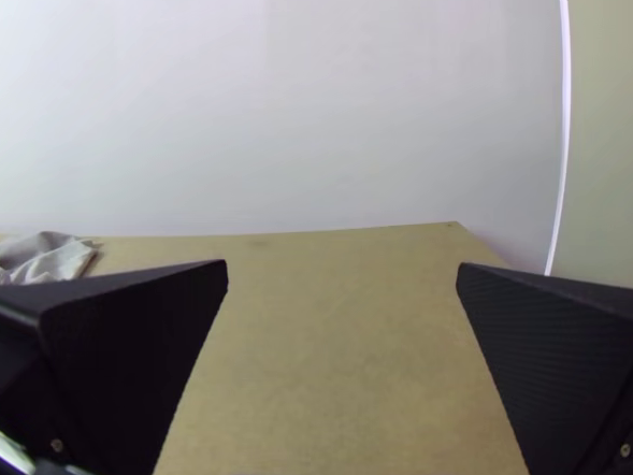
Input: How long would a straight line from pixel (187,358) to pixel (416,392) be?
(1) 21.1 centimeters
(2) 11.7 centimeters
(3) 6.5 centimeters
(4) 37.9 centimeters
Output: (1)
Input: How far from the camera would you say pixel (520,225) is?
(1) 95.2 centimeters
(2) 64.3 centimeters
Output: (2)
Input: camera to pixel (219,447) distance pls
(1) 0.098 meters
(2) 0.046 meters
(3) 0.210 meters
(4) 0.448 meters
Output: (3)
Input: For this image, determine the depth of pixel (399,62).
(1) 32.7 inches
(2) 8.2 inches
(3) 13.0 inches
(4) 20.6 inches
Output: (4)
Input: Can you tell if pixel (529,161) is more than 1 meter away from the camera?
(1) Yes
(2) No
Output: (2)
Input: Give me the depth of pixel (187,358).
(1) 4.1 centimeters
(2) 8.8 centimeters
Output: (2)
